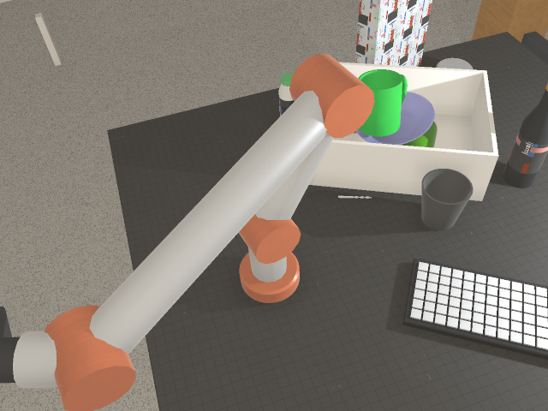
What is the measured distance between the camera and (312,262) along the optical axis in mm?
945

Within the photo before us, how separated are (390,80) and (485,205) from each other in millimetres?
304

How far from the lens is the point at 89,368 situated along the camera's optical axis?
0.538 meters

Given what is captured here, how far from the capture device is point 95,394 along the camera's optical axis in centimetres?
56.3

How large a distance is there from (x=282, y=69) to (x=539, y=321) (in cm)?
212.7

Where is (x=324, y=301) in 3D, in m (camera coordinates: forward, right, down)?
(0.891, 0.085, 0.163)

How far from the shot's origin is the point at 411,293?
0.877 metres

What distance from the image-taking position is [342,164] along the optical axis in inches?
39.89

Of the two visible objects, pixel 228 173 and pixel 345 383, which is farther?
pixel 345 383

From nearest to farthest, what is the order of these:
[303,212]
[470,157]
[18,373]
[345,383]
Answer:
1. [18,373]
2. [345,383]
3. [470,157]
4. [303,212]

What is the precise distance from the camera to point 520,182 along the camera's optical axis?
1025 millimetres

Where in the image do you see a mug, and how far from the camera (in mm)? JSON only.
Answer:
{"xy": [384, 101], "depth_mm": 966}

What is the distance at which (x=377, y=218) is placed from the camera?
1004mm

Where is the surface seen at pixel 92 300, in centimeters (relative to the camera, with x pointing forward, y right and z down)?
(186.2, -64.4, 33.5)

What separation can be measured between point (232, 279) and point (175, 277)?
0.341 meters

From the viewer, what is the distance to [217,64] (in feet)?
9.144

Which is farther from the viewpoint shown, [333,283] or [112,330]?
[333,283]

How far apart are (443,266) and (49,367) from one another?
0.640 meters

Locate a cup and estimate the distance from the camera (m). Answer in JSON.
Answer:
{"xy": [444, 191], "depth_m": 0.987}
